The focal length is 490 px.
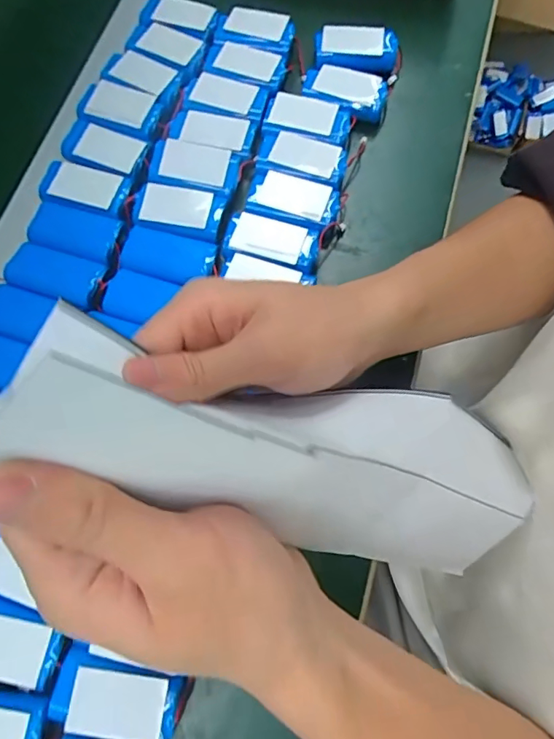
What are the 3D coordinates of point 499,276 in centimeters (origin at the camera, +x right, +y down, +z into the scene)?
(13.5, -5.6, 29.4)

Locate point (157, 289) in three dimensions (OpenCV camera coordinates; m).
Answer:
(-0.086, -0.057, 0.350)

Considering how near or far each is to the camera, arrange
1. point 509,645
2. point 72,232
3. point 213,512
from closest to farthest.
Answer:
point 213,512 → point 509,645 → point 72,232

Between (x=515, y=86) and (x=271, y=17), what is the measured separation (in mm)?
997

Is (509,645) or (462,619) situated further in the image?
(462,619)

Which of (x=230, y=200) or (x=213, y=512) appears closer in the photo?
(x=213, y=512)

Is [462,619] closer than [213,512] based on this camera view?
No

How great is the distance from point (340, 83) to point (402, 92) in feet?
0.17

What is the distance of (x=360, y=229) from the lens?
37.3 cm

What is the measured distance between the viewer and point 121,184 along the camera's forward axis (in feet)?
1.23

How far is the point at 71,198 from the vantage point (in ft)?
1.22

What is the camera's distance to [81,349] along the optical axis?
192mm

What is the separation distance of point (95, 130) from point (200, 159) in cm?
9.3

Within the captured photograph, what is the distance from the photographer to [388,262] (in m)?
0.38

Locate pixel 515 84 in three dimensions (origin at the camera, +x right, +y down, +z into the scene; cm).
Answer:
(56.7, -67.7, 115.3)

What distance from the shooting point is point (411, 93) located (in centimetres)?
40.4

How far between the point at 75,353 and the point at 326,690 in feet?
0.52

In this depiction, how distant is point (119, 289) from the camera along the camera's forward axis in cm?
34.6

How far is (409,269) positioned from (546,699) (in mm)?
246

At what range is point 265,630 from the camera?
0.16 metres

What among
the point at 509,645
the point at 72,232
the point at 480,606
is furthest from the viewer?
the point at 72,232

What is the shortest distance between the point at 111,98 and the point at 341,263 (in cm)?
23.7

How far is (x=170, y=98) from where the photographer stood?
397 mm
